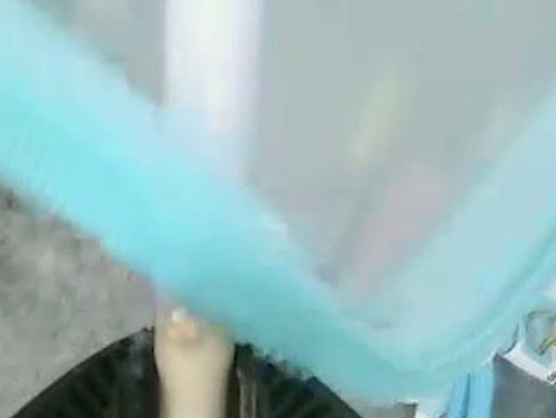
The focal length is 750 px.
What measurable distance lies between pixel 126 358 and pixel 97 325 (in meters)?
0.10

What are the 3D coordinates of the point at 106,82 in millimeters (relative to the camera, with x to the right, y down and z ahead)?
(-40, -29, 173)

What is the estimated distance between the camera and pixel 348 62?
6.99 inches

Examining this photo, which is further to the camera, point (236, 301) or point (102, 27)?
point (102, 27)

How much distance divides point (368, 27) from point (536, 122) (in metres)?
0.05

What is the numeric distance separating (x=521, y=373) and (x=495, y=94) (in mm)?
87

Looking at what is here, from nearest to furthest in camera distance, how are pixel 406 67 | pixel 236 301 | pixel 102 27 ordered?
1. pixel 236 301
2. pixel 102 27
3. pixel 406 67

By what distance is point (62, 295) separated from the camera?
210mm

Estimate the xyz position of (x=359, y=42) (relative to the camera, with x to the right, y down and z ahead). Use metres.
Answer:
(0.019, -0.038, 0.176)

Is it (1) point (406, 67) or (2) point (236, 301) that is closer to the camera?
(2) point (236, 301)

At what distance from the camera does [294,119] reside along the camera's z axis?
0.18m

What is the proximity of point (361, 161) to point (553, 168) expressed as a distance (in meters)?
0.05

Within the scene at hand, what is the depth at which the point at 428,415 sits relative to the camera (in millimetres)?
231

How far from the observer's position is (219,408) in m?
0.12

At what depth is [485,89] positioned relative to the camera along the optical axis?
7.45 inches

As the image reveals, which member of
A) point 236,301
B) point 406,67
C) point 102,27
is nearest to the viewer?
point 236,301

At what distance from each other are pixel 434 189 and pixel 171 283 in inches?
3.93

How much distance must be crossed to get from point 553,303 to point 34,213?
5.74 inches

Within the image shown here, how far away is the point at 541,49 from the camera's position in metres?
0.19

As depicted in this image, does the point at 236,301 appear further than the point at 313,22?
No

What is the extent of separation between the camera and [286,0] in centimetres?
16.6

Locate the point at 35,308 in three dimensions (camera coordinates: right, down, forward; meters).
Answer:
(-0.069, 0.028, 0.212)

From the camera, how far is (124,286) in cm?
20.9
